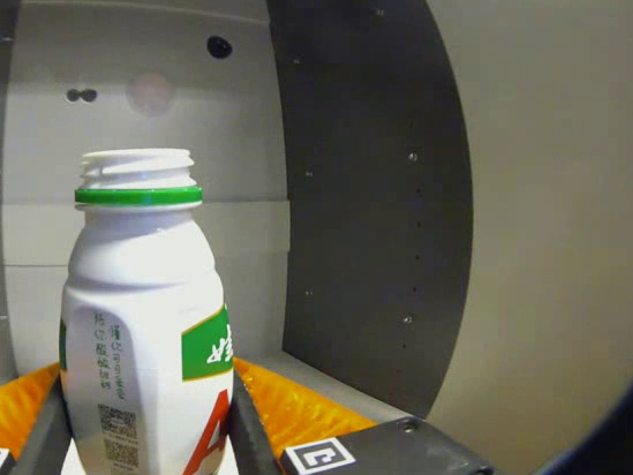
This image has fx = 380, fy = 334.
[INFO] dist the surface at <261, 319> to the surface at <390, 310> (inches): 7.8
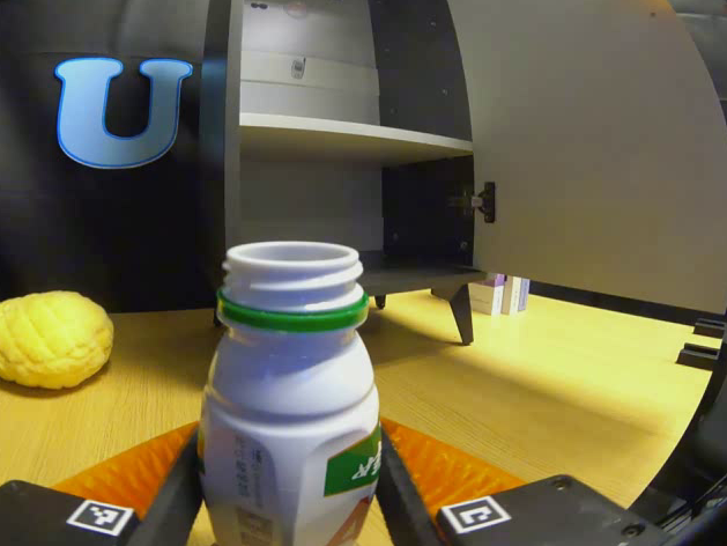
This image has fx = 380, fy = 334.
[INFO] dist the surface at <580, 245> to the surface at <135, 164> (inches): 30.5
